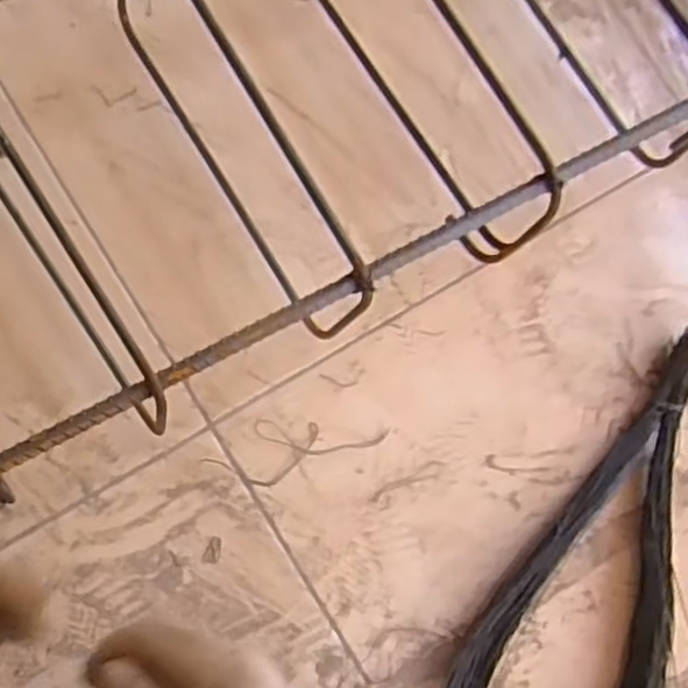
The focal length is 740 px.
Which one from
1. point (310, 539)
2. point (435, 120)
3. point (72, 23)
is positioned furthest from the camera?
point (435, 120)

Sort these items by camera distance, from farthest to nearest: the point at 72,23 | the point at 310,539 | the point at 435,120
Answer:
the point at 435,120, the point at 72,23, the point at 310,539

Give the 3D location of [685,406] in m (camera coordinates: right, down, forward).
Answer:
(0.268, 0.063, 0.686)

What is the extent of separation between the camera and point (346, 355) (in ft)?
2.005

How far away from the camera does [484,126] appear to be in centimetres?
71.9

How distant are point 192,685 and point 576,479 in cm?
40.3

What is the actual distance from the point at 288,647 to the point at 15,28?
0.539 metres

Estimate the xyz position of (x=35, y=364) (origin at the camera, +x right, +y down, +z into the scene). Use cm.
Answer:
(-24.0, 1.6, 54.8)

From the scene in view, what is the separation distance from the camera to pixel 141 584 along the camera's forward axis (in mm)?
510

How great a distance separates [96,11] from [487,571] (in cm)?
54.9

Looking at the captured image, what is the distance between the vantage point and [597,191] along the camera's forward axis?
723 millimetres

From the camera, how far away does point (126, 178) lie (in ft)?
2.028

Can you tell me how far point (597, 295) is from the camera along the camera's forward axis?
69.7 cm

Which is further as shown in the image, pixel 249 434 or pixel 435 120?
pixel 435 120

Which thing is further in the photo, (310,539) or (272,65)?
(272,65)

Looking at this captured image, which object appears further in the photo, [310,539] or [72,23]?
[72,23]

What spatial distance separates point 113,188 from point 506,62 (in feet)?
1.213

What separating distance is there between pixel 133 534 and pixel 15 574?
22.5 centimetres

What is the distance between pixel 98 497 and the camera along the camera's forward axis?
522mm

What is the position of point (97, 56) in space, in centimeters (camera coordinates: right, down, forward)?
(-20.9, -22.9, 64.1)

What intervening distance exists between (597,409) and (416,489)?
6.51 inches

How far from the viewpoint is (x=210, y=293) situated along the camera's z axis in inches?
23.77

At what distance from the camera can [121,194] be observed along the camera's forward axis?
612mm
